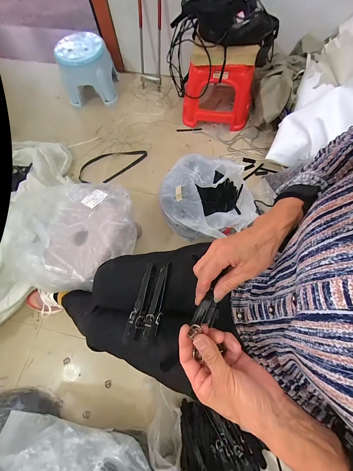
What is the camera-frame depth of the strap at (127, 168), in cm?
93.7
